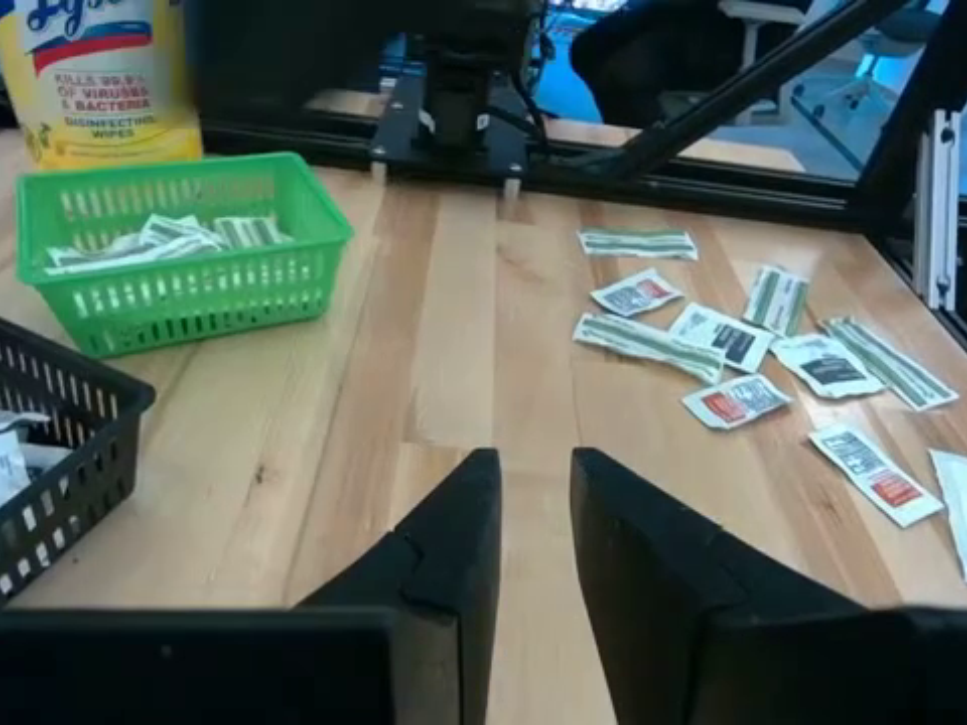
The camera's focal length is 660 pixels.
Query: In image terms, is the white printed packet near (903, 500) left of the end effector?
Result: no
Query: Right or left: which way to slide the gripper toward the green bin near (133, 309)?
Result: left
Query: Please estimate how far the white printed packet near (903, 500) lies ahead of the gripper tips along its pointing axis.
Result: approx. 18.5 centimeters
Query: Along the approach direction, how far must the gripper still advance to reach the green bin near (133, 309)?
Result: approx. 21.2 centimeters
Query: Do the fingers need to come up or go down in the wrist cam's view to aim at the white printed packet near (903, 500)?
Result: down
